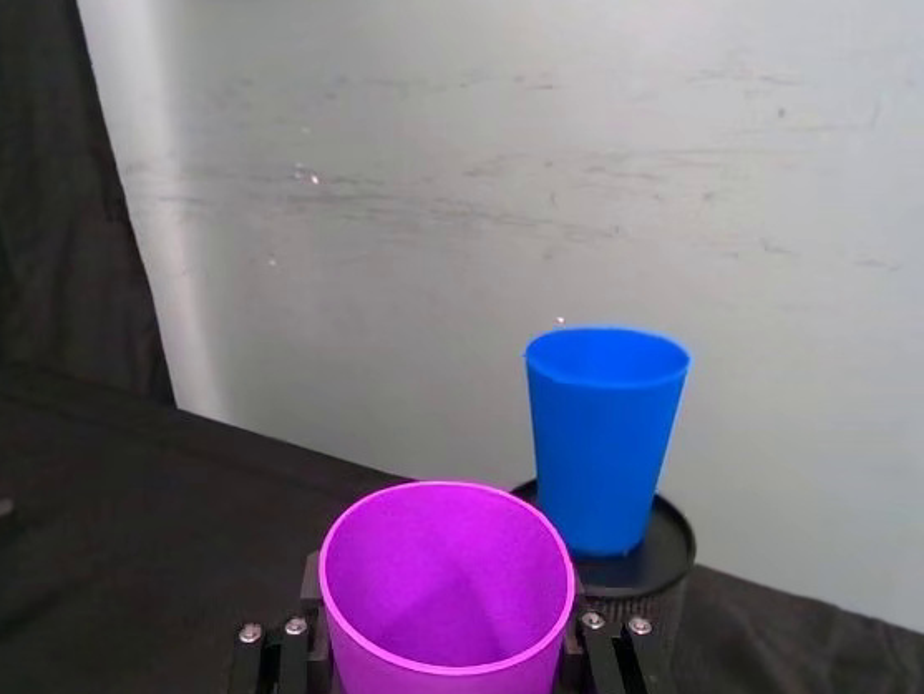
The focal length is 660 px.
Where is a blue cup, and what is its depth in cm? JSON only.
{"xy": [604, 386], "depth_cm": 23.2}
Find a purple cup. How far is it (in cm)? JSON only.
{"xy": [447, 576], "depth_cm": 15.0}
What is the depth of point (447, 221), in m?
0.734
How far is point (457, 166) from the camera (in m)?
0.706
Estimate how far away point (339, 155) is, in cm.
77.9
